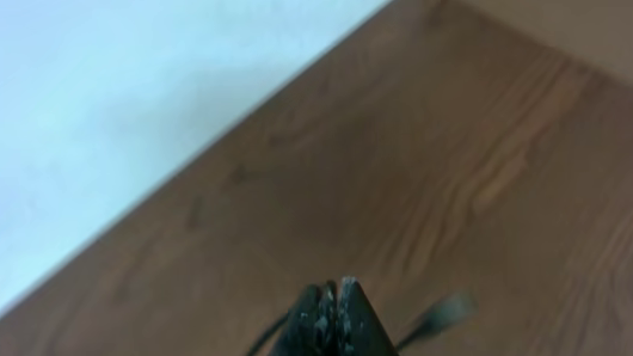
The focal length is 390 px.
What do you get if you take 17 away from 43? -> 26
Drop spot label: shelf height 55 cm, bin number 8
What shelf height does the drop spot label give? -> 55 cm
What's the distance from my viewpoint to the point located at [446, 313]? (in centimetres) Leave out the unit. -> 42.8
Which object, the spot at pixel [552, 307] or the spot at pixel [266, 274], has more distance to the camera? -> spot at pixel [266, 274]
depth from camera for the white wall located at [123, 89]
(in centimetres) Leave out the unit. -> 45.0
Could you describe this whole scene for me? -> This is a blurry close view of a brown, wood-grained surface, with a bright pale area filling the upper left along a diagonal edge. At the bottom, dark pointed fingers poke into view, with thin dark shapes to either side and a blurry greyish tip on the right.
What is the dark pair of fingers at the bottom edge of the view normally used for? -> Gripping and holding things
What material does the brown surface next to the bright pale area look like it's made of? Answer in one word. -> Wood
